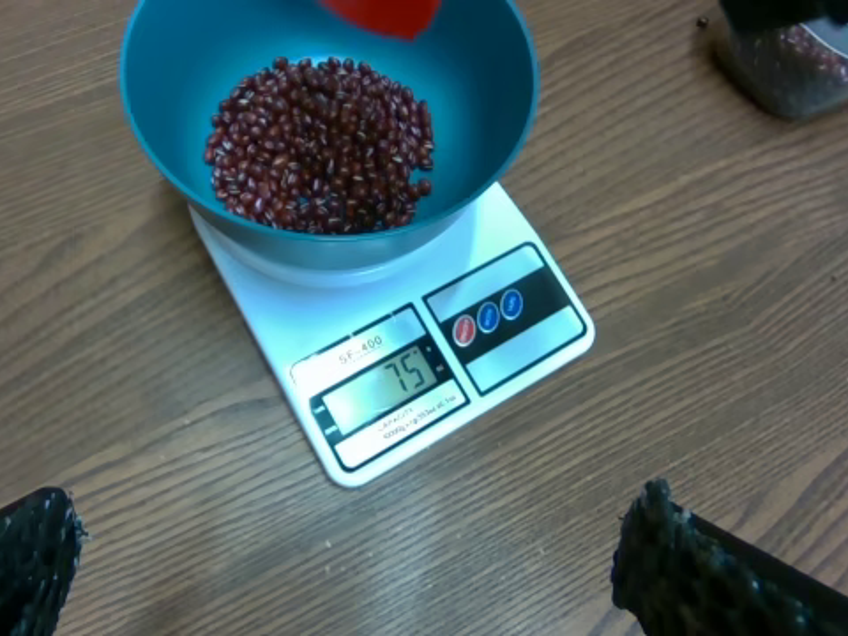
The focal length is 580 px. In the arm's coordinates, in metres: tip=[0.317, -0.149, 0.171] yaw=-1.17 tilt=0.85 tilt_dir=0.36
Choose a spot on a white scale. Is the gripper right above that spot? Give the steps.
White scale: at (393, 382)
Going straight down, the gripper lands at: (334, 544)
Gap right in the picture ≈ 0.026 m
Gap up in the picture ≈ 0.071 m
Picture right, in the arm's axes = (cos(yaw), sin(yaw)) = (cos(-1.17), sin(-1.17)) = (0.390, -0.921)
Picture up, in the arm's axes = (-sin(yaw), cos(yaw)) = (0.921, 0.390)
Move = gap right * picture right + gap up * picture up = 0.026 * (0.390, -0.921) + 0.071 * (0.921, 0.390) = (0.076, 0.004) m
New position = tip + move = (0.317, -0.149) + (0.076, 0.004) = (0.393, -0.145) m
Distance to move = sqrt(0.076^2 + 0.004^2) = 0.076 m
Lined up (within 0.02 m)? 0.076 >= 0.02, so no
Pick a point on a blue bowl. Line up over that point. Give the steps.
Blue bowl: at (488, 106)
Going straight down, the gripper lands at: (334, 544)
Gap right in the picture ≈ 0.064 m
Gap up in the picture ≈ 0.186 m
Picture right, in the arm's axes = (cos(yaw), sin(yaw)) = (cos(-1.17), sin(-1.17)) = (0.390, -0.921)
Picture up, in the arm's axes = (-sin(yaw), cos(yaw)) = (0.921, 0.390)
Move = gap right * picture right + gap up * picture up = 0.064 * (0.390, -0.921) + 0.186 * (0.921, 0.390) = (0.196, 0.014) m
New position = tip + move = (0.317, -0.149) + (0.196, 0.014) = (0.513, -0.135) m
Distance to move = sqrt(0.196^2 + 0.014^2) = 0.196 m
Lined up before the move (within 0.02 m)? 0.196 >= 0.02, so no
